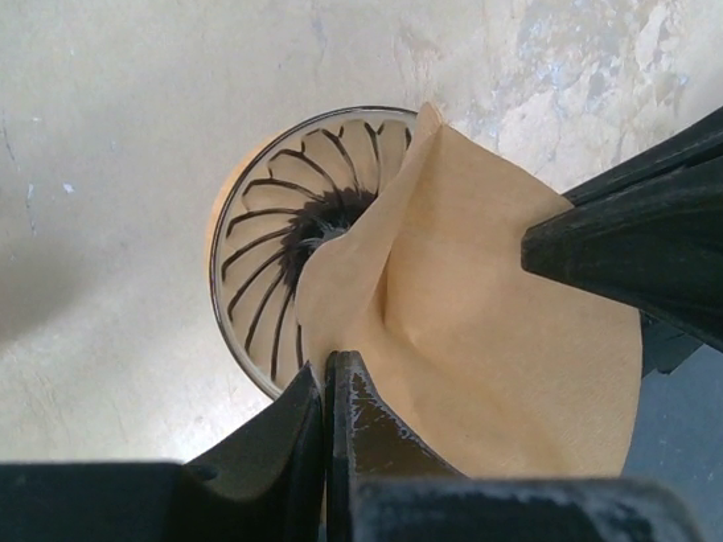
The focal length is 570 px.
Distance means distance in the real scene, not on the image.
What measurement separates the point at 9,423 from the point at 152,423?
0.085 m

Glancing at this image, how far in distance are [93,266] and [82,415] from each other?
9.6 centimetres

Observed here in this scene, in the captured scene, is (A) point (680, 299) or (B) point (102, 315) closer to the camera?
(A) point (680, 299)

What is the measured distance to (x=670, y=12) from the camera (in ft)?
1.393

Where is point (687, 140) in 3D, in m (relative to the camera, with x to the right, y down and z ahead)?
(0.062, -0.025, 0.106)

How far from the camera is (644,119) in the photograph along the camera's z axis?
0.429 metres

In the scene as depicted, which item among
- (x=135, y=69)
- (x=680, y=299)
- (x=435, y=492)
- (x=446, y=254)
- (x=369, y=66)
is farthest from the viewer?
(x=369, y=66)

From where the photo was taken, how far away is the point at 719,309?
11.7 cm

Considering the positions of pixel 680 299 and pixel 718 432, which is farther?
pixel 718 432

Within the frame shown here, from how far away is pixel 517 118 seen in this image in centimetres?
40.7

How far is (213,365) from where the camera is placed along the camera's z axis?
0.378 metres

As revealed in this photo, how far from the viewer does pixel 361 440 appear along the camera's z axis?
90 millimetres

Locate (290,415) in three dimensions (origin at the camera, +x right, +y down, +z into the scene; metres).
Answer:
(-0.013, 0.026, 0.101)

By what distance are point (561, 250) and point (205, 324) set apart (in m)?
0.292

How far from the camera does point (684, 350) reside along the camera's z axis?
1.460 ft

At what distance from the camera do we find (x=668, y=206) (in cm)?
10.2

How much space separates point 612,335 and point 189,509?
0.441 feet

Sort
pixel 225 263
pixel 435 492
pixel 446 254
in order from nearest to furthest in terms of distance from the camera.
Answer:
pixel 435 492 → pixel 446 254 → pixel 225 263

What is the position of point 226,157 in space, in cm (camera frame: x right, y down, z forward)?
(-8.7, -7.3, 36.7)

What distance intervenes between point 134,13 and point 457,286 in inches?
11.95

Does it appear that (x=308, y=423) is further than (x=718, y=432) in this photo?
No

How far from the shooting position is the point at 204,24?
356 millimetres

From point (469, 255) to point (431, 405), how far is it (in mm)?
41
